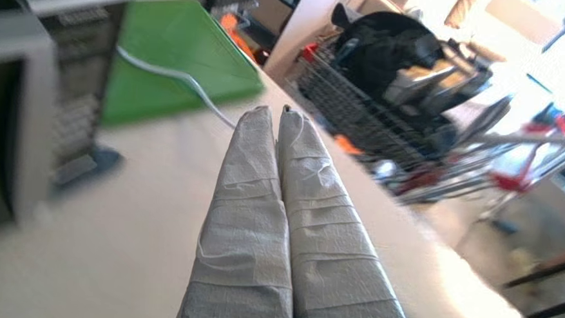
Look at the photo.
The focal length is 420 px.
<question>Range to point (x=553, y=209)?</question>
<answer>2527 mm</answer>
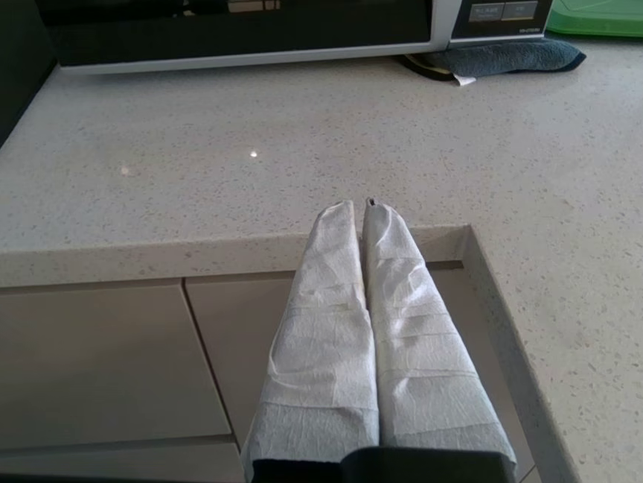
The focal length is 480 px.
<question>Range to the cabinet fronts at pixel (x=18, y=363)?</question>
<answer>400 mm</answer>
